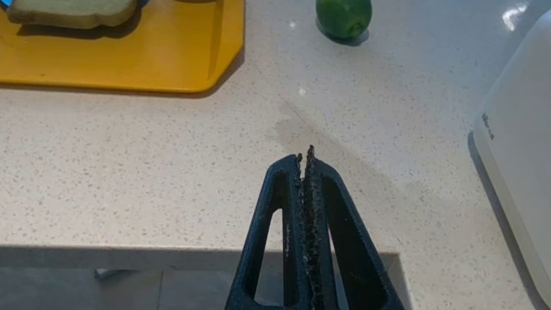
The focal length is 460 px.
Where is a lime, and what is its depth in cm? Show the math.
Pixel: (344, 7)
Endpoints: (315, 5), (371, 16)
Apparent size = √((371 - 315)² + (16 - 5)²) = 57 px
Actual size ≈ 7.3 cm
Depth = focal length · actual size / apparent size = 460 · 7.3 / 57 = 58.9 cm
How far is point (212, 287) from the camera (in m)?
1.30
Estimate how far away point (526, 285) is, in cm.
38.8
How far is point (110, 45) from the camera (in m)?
0.54
